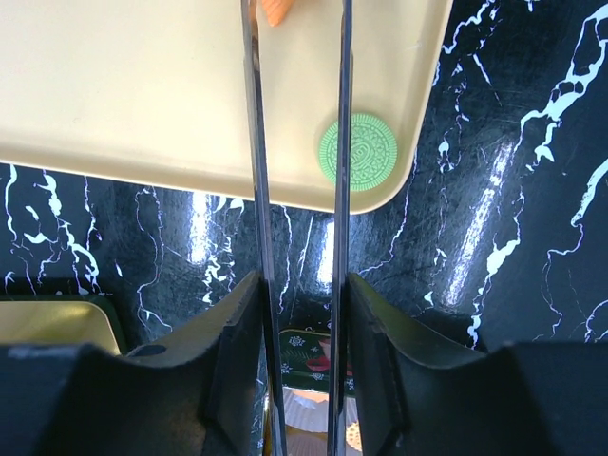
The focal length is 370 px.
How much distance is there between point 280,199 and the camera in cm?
22.6

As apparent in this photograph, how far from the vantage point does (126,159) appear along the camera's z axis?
0.757 feet

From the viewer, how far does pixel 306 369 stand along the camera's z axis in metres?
0.245

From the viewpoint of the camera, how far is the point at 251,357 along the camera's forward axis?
0.111 metres

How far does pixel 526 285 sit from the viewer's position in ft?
0.821

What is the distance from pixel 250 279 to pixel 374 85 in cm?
13.1

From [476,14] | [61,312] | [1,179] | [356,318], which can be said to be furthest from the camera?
[61,312]

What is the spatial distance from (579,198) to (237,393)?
23.2 centimetres

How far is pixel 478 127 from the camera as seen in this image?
21.0 centimetres

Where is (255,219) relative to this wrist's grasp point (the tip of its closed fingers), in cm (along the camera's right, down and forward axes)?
(-3.3, -2.7, 9.5)

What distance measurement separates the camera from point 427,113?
20.9 centimetres

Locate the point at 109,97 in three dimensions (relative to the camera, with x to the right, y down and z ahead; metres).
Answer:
(-0.116, -0.079, 0.216)

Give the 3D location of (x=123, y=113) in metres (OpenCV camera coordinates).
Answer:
(-0.109, -0.070, 0.219)

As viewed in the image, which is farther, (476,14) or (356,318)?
(476,14)

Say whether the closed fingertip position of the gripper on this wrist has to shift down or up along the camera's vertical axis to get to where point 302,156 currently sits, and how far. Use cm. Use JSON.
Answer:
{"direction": "up", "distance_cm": 6.4}

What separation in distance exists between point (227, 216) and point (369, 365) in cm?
17.7

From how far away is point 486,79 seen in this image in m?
0.199

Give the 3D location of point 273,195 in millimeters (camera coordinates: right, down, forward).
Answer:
(-21, -22, 228)

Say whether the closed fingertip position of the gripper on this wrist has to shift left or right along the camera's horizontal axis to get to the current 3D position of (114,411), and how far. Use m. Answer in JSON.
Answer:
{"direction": "left", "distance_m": 0.020}

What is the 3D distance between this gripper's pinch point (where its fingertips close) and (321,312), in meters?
0.130

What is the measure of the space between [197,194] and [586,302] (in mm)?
273

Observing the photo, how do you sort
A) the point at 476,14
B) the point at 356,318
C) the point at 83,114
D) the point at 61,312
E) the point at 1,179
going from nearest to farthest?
the point at 356,318, the point at 476,14, the point at 83,114, the point at 1,179, the point at 61,312

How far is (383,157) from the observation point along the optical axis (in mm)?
210

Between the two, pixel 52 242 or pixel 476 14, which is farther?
pixel 52 242

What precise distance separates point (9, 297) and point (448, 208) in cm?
32.9

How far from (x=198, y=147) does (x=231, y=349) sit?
0.168 metres
